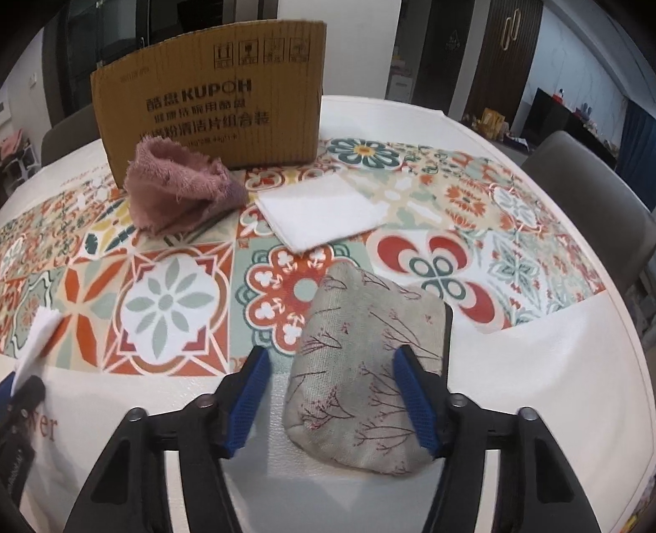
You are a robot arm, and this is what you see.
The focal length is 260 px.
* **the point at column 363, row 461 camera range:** 8 centimeters
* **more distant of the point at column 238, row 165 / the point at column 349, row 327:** the point at column 238, row 165
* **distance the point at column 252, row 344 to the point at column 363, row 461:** 8 centimeters
